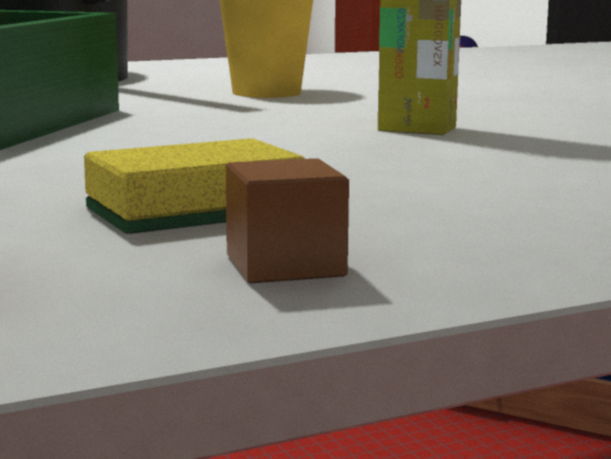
The surface at 218,236 is more remote from the camera than the block at 286,220 by 7 centimetres.
The straight-line distance between the block at 286,220 and the sponge at 168,183 is 10 centimetres.
The surface at 118,7 is at a depth of 102 centimetres.
Between the sponge at 168,183 and the surface at 307,180, the object deeper in the scene is the sponge at 168,183.
